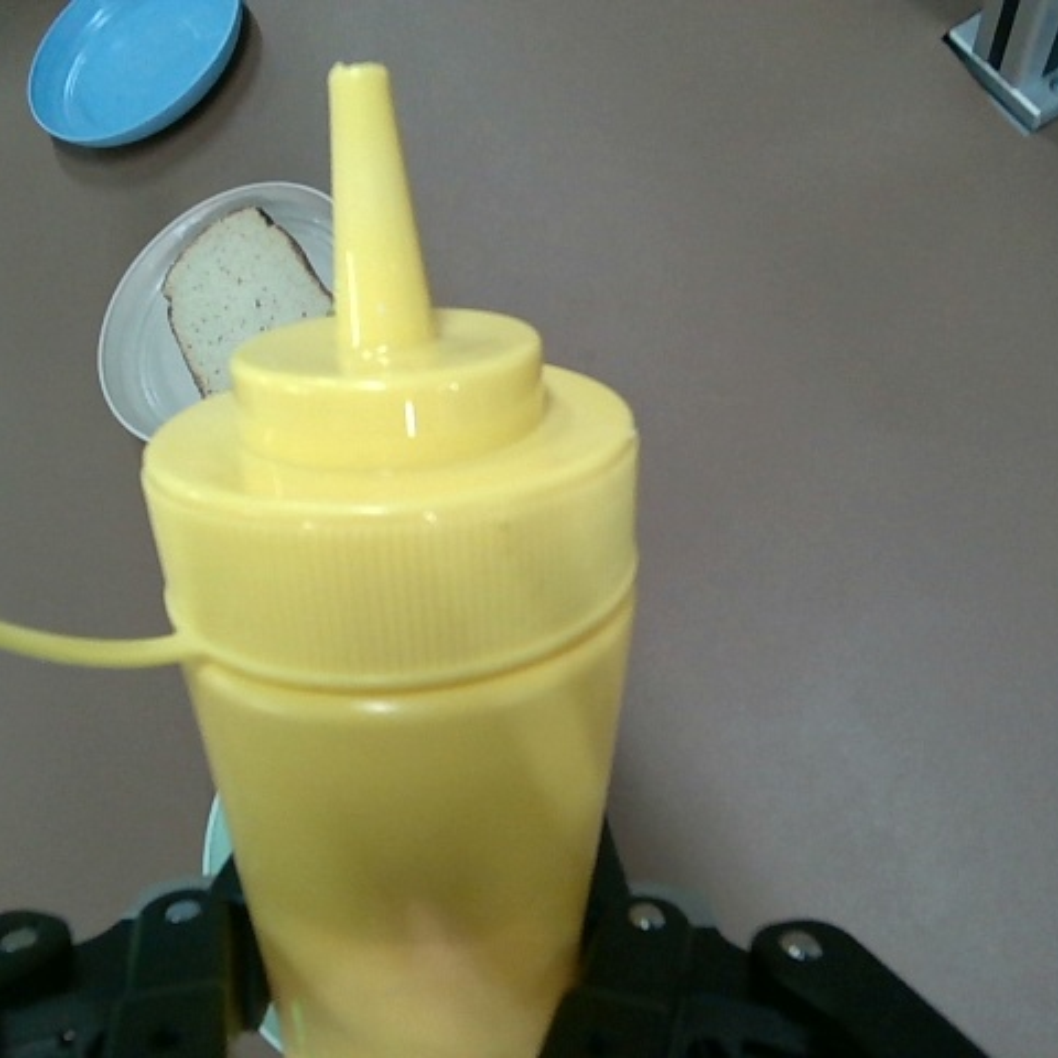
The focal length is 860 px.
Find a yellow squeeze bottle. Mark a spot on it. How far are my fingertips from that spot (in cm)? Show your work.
Where the fingertips would meet: pixel (440, 843), depth ≈ 16.4 cm
Yellow squeeze bottle: pixel (395, 519), depth ≈ 8.3 cm
Forward = object depth - fingertip depth = 8.3 - 16.4 = -8.1 cm
Right of the fingertips ≈ 0.1 cm
Down from the fingertips ≈ -6.1 cm
Total distance = sqrt(forward^2 + right^2 + down^2) = sqrt((-8.1)^2 + 0.1^2 + (-6.1)^2) = 10.1 cm
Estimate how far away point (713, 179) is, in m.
0.50
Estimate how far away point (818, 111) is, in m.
0.49
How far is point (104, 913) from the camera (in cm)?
45.8
